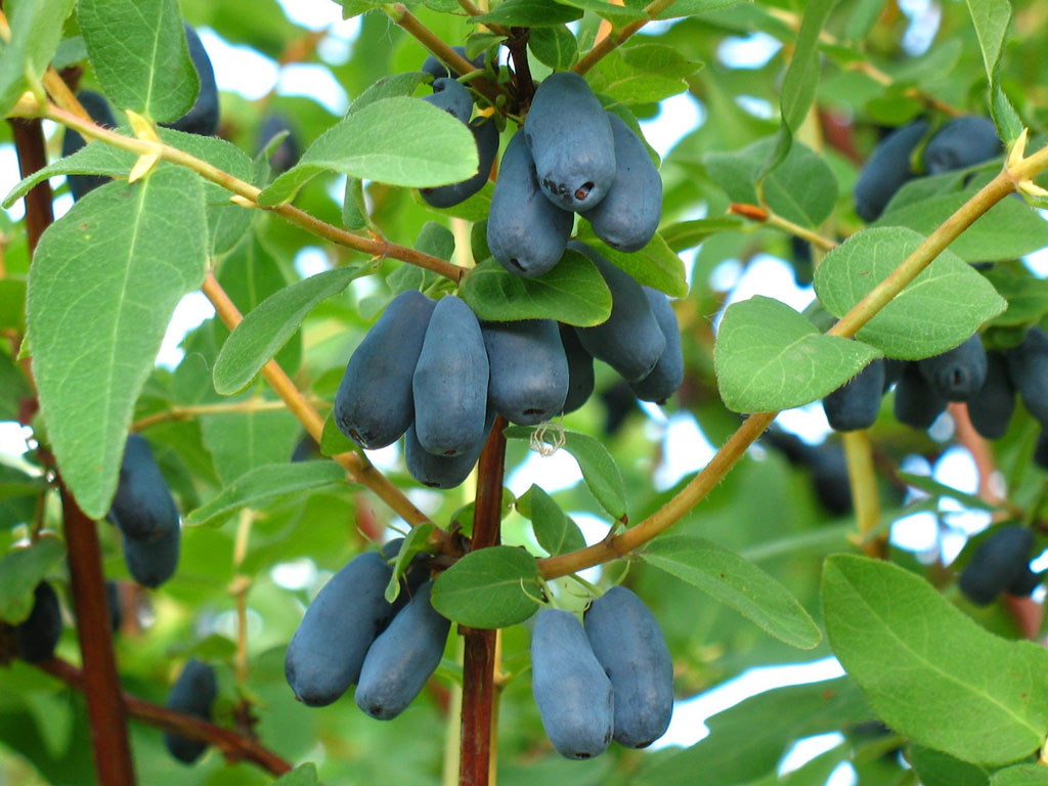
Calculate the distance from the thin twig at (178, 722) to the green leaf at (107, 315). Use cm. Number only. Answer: 15.2
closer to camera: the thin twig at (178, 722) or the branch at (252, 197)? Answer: branch
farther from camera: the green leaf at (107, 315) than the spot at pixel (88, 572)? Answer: No
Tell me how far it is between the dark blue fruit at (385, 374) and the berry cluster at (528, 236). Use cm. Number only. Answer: 2.8
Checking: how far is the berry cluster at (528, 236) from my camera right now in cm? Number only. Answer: 25.7
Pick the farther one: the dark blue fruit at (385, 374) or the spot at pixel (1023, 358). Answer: spot at pixel (1023, 358)
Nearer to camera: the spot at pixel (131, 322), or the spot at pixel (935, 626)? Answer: spot at pixel (131, 322)
